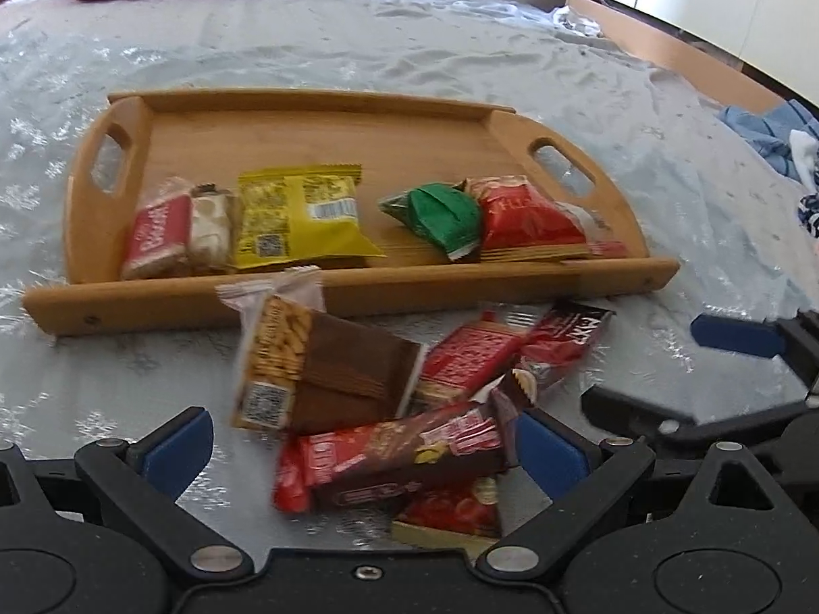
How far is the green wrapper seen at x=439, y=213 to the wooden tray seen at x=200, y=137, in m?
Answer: About 0.197 m apart.
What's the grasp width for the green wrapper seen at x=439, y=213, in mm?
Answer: Maybe 50 mm.
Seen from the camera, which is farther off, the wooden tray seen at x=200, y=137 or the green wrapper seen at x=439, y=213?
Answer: The wooden tray, by depth.
